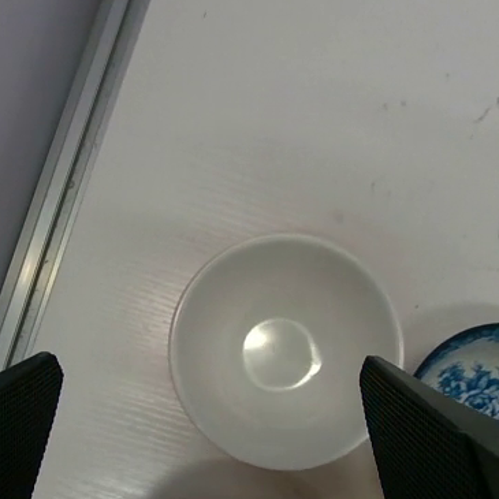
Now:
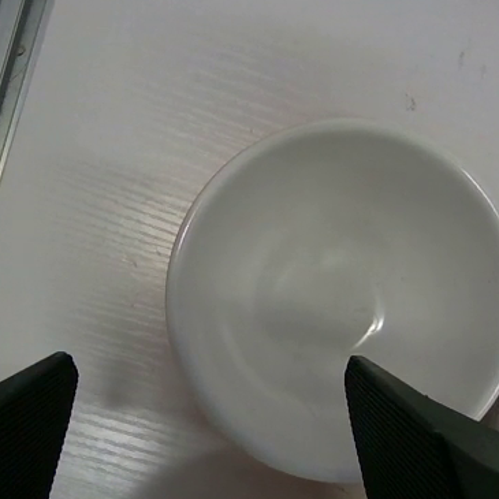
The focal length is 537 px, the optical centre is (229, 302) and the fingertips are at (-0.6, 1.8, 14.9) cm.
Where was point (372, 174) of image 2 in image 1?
[304, 267]
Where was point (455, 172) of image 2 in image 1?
[358, 269]
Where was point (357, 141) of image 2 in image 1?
[291, 247]
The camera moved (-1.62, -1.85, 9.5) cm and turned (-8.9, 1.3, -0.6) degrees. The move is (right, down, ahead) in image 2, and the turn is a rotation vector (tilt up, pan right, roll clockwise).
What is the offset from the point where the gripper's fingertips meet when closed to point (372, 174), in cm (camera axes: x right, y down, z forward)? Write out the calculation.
Match in image 1: (304, 267)
Lens distortion: small
Without the rotation = (304, 267) rotated by (8.9, -1.3, 0.6) degrees = (294, 183)
Shift in x = 294 - 372 = -78 px
Pixels from centre = 294 - 229 = 65 px
Depth = (focal length × move right - pixels from centre × move ahead) / shift = (537 × (-1.62) - 65 × 9.5) / (-78) = (-869.94 - 617.5) / (-78) = -1487.44 / (-78) = 19.1 cm
Right of the camera = (x - centre x) × depth / focal length = (372 - 229) × 19.1 / 537 = 5.1 cm
Down from the camera = (y - centre y) × depth / focal length = (174 - 302) × 19.1 / 537 = -4.6 cm
From the fingertips = (right, down, depth) - fingertips = (5.1, -4.6, 19.1) - (-0.6, 1.8, 14.9) = (5.7, -6.4, 4.2) cm
Would closing now pinch that exact spot? no
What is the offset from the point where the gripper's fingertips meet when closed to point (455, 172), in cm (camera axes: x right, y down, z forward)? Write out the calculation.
Match in image 1: (358, 269)
Lens distortion: small
Without the rotation = (358, 269) rotated by (8.9, -1.3, 0.6) degrees = (349, 185)
Shift in x = 349 - 455 = -106 px
Pixels from centre = 349 - 229 = 120 px
Depth = (focal length × move right - pixels from centre × move ahead) / shift = (537 × (-1.62) - 120 × 9.5) / (-106) = (-869.94 - 1140) / (-106) = -2009.94 / (-106) = 19.0 cm
Right of the camera = (x - centre x) × depth / focal length = (455 - 229) × 19.0 / 537 = 8.0 cm
Down from the camera = (y - centre y) × depth / focal length = (172 - 302) × 19.0 / 537 = -4.6 cm
From the fingertips = (right, down, depth) - fingertips = (8.0, -4.6, 19.0) - (-0.6, 1.8, 14.9) = (8.6, -6.4, 4.1) cm
Would closing now pinch that exact spot? no
